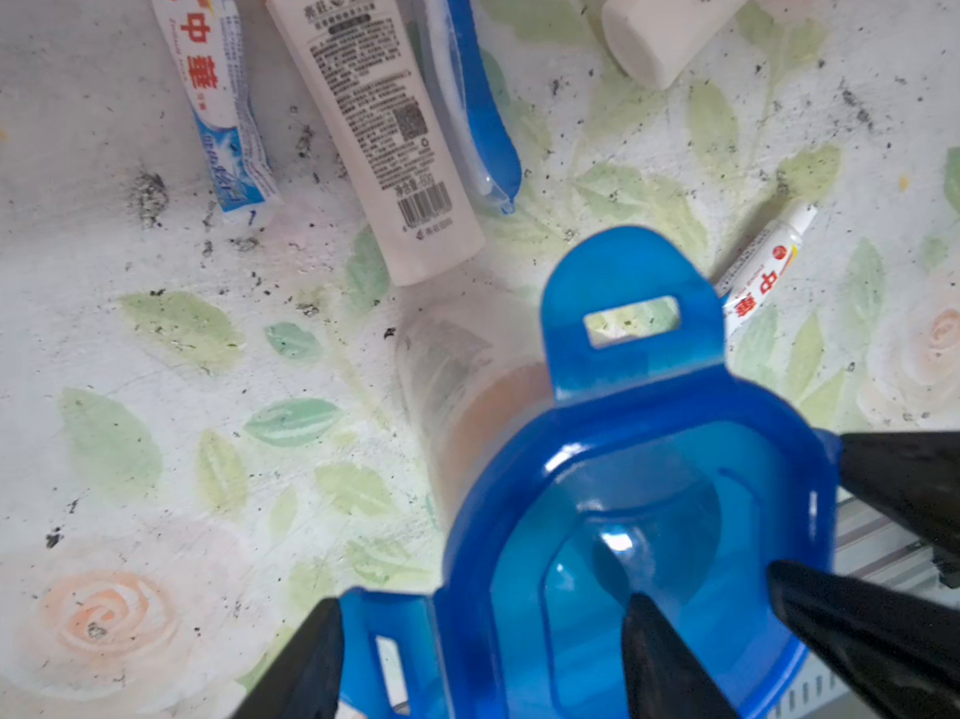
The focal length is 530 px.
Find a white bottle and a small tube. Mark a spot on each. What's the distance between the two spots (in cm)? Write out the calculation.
White bottle: pixel (364, 96), depth ≈ 17.6 cm
Small tube: pixel (208, 65), depth ≈ 17.1 cm
Gap in the image plane ≈ 5.0 cm
Depth gap = 17.6 - 17.1 = 0.5 cm
Straight-line distance = sqrt(gap in the image plane^2 + depth gap^2) = sqrt(5.0^2 + 0.5^2) = 5.0 cm
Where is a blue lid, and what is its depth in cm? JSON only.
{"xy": [631, 544], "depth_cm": 10.1}
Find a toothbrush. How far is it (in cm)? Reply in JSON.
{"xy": [460, 55], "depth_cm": 19.2}
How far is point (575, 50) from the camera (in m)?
0.22
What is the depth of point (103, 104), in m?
0.18
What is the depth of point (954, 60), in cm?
27.3
